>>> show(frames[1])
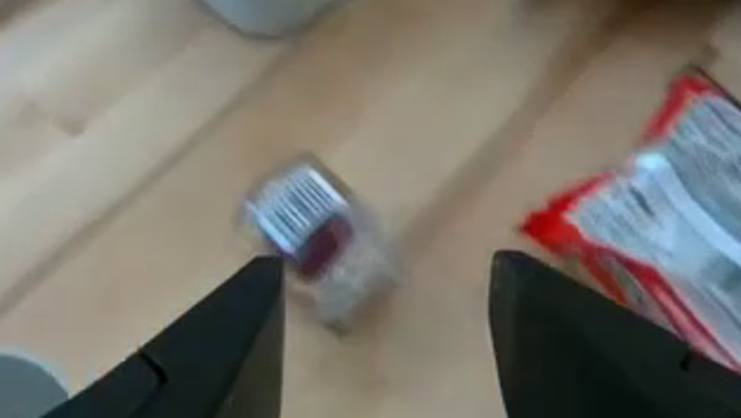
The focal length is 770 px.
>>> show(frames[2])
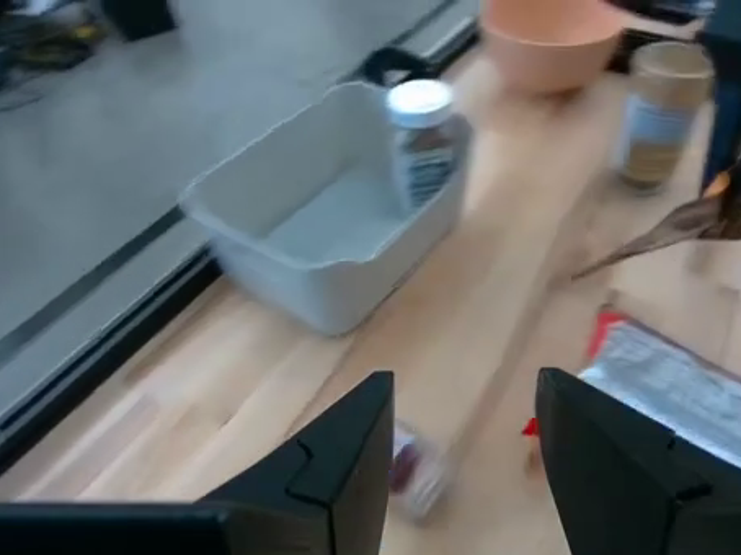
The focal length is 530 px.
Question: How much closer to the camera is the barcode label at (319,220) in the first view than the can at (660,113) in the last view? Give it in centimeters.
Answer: 14.2 centimetres

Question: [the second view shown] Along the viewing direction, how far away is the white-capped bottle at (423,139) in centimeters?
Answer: about 38.2 centimetres

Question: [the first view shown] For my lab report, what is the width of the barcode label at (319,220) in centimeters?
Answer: about 2.9 centimetres

